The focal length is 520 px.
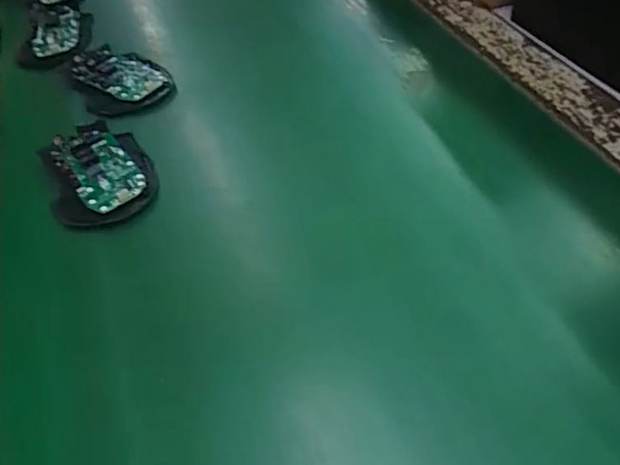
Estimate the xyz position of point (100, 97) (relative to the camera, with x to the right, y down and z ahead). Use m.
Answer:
(-0.201, -0.130, 0.520)

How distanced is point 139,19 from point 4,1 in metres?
0.761

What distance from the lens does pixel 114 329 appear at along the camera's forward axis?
828 millimetres

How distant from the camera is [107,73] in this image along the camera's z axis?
0.540 meters

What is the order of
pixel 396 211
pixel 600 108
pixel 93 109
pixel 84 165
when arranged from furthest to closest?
pixel 396 211 → pixel 93 109 → pixel 84 165 → pixel 600 108

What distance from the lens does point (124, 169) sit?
1.388 ft

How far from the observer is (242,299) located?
0.807 meters

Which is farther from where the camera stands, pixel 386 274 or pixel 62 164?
pixel 386 274

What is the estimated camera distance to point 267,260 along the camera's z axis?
0.773m

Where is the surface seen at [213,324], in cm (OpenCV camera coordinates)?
(-14.9, 14.3, 82.4)

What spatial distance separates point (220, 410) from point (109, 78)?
582mm

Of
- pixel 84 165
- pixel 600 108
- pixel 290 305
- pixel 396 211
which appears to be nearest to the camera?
pixel 600 108

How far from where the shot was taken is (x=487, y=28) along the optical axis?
0.485 metres

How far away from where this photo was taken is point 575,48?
59.1 centimetres

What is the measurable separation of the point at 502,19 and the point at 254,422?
2.368ft

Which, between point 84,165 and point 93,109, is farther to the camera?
point 93,109

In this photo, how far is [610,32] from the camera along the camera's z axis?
22.68 inches

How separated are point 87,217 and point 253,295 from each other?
41.3 centimetres

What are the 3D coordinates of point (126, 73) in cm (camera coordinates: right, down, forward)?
(-18.2, -15.8, 53.4)

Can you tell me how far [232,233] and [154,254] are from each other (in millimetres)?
119

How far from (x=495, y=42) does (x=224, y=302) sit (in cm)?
52.8

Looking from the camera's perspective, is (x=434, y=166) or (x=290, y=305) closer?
(x=434, y=166)

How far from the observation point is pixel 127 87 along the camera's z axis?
0.513 meters
